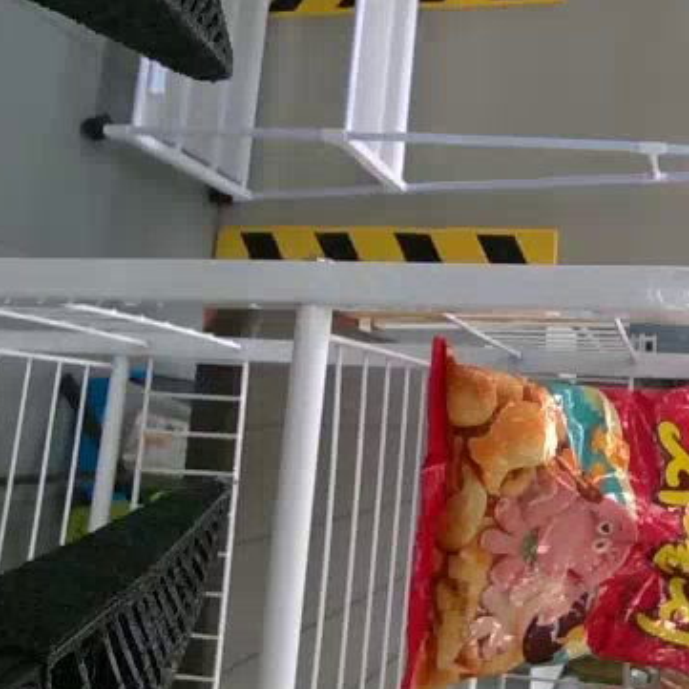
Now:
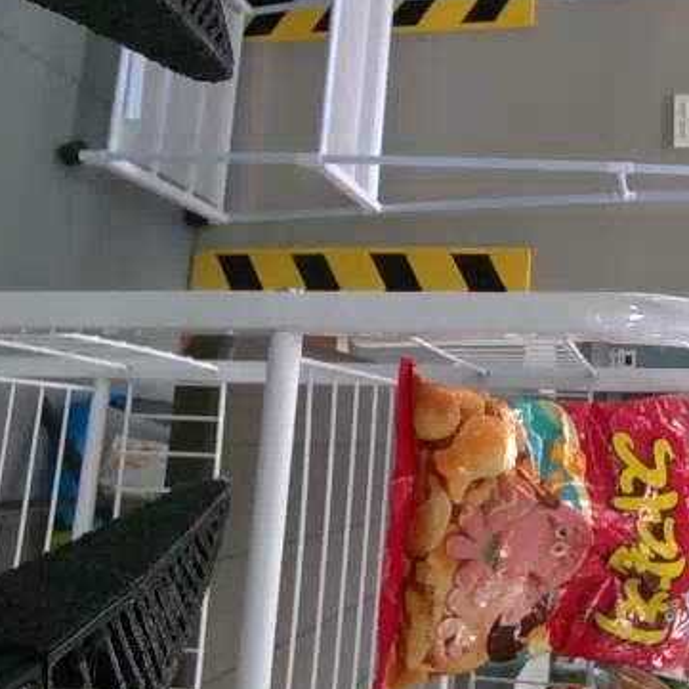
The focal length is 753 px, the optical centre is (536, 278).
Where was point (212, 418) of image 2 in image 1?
[235, 398]
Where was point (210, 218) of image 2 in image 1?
[234, 195]
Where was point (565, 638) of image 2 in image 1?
[605, 639]
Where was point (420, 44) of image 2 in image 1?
[448, 21]
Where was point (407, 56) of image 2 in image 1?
[434, 32]
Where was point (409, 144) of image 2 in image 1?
[436, 122]
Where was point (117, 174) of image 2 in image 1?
[141, 150]
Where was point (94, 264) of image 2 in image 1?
[118, 239]
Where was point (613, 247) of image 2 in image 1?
[642, 229]
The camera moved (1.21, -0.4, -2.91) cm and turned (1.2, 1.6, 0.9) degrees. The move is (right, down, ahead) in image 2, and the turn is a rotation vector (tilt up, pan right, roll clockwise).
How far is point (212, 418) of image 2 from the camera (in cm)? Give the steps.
Match in image 1: (235, 398)
Lens distortion: small
Without the rotation = (235, 398) rotated by (-1.2, -1.6, -0.9) degrees = (211, 421)
Shift in y = 421 - 418 = 3 px, too small to triangulate
Depth by eye: about 59.9 cm
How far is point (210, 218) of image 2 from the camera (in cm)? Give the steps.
Match in image 1: (234, 195)
Lens distortion: small
Without the rotation = (234, 195) rotated by (-1.2, -1.6, -0.9) degrees = (209, 215)
Shift in y = 215 - 218 = -3 px, too small to triangulate
Depth by eye: about 166.2 cm
